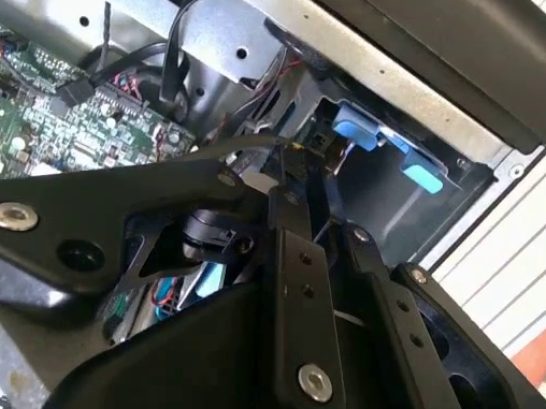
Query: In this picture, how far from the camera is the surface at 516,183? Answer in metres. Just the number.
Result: 0.146
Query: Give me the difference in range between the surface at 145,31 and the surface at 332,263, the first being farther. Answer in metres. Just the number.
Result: 0.150
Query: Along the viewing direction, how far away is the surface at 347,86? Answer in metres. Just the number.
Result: 0.151
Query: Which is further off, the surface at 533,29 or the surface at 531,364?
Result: surface at 531,364
